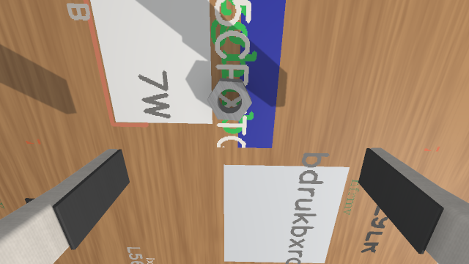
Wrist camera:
The depth at pixel (188, 172) is 13.2 centimetres.
The forward distance from the fingertips along the tool axis to the nut is 2.3 centimetres.
From the end effector fingertips to pixel (297, 51) it is 6.2 centimetres.
Measured from the fingertips in the gripper frame, pixel (113, 15) lies 6.1 centimetres left, 6.3 centimetres up and 3.0 centimetres forward.
The side of the gripper that pixel (188, 172) is on is the left.
The left/right displacement of the nut relative to the tool tip is 0.8 centimetres left.
